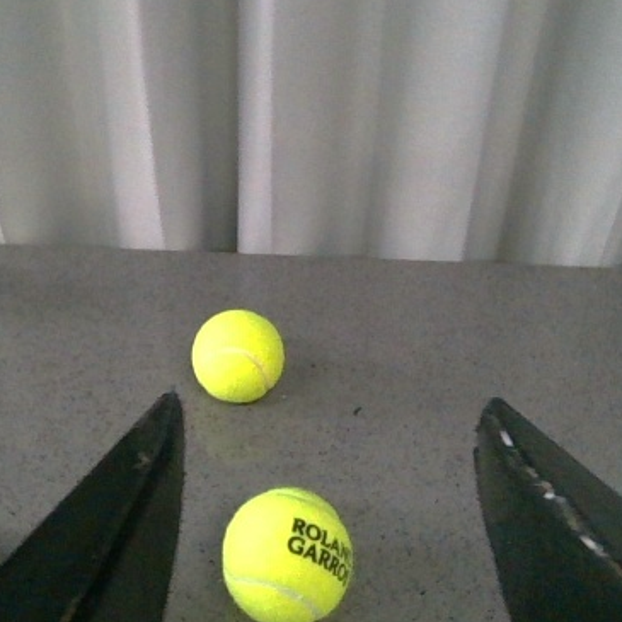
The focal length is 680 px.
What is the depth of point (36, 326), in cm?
58.5
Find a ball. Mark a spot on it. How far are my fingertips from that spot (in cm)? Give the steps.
Where the fingertips would meet: pixel (316, 414), depth: about 10.0 cm
Ball: pixel (287, 552), depth: about 33.0 cm
Ahead = object depth - fingertip depth = 33.0 - 10.0 = 23.0 cm
Right of the fingertips: about 0.4 cm
Down from the fingertips: about 11.9 cm
Total distance = sqrt(ahead^2 + right^2 + down^2) = sqrt(23.0^2 + 0.4^2 + 11.9^2) = 25.9 cm
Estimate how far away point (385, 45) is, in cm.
60.8
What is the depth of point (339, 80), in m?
0.62
